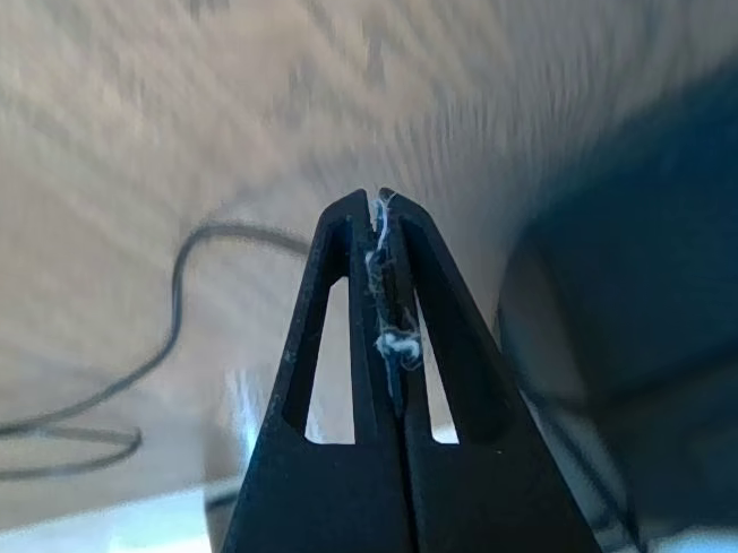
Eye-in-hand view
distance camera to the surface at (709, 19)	0.398 metres
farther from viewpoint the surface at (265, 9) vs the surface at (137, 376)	the surface at (137, 376)
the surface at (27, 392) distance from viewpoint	0.659 metres
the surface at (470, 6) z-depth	0.347 metres
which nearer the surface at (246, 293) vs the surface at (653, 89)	the surface at (653, 89)
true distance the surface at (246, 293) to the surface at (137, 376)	0.175 metres
